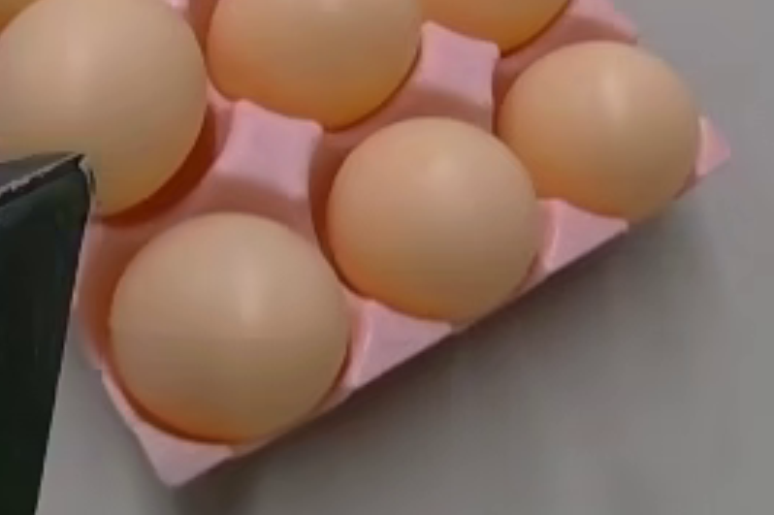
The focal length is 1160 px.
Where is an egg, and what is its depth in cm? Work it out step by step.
Position in the image: (228, 312)
Edges: (109, 327), (350, 327)
Size in the image = 350 - 109 = 241 px
Real size ≈ 4.0 cm
Depth = focal length * real size / size in the image = 1160 * 4.0 / 241 = 19.3 cm
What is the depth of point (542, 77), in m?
0.238
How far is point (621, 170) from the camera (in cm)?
22.8
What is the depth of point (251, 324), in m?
0.187
